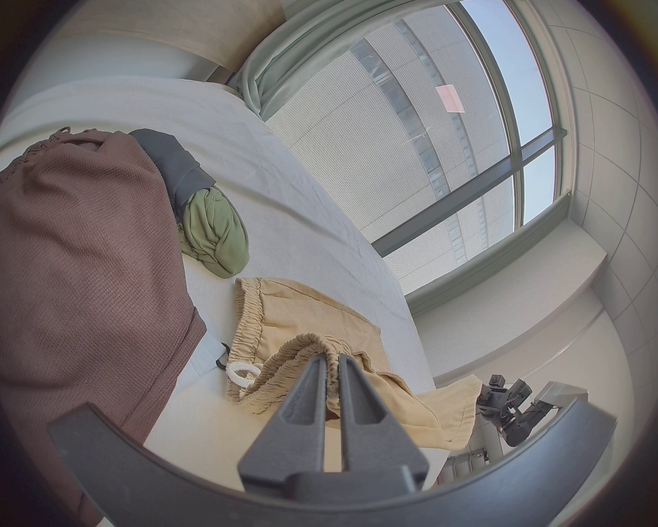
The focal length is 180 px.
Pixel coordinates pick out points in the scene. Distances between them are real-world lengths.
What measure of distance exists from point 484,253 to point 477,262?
0.439ft

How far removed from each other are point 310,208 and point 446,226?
137.0 centimetres

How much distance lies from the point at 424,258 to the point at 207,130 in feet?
6.017

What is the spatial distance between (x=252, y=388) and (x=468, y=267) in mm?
2066

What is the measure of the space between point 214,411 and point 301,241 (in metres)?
0.381

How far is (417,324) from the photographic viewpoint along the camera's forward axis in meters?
1.967

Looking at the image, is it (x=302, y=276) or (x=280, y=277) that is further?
(x=302, y=276)

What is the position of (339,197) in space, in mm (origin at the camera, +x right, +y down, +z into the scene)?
(85, -495, 1273)

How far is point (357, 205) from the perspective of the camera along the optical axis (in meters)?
1.331

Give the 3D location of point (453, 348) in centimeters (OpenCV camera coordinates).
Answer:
(136.5, 92.1, 157.4)

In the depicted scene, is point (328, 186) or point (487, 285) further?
point (487, 285)

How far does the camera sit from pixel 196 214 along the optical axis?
18.5 centimetres

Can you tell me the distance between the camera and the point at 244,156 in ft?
1.369

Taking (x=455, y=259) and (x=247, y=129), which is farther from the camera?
(x=455, y=259)

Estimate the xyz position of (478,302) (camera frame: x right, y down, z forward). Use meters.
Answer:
(1.719, 0.439, 1.618)

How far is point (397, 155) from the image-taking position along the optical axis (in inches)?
42.76

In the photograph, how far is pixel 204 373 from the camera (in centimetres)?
13.9

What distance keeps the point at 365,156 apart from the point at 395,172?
26.8 centimetres

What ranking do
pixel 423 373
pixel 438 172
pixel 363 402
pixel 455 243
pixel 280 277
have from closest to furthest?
pixel 363 402 → pixel 280 277 → pixel 423 373 → pixel 438 172 → pixel 455 243

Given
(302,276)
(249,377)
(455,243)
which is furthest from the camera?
(455,243)

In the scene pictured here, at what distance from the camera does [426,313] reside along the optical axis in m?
1.969

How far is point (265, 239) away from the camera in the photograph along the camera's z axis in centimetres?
33.0

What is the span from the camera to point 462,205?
1.212 metres
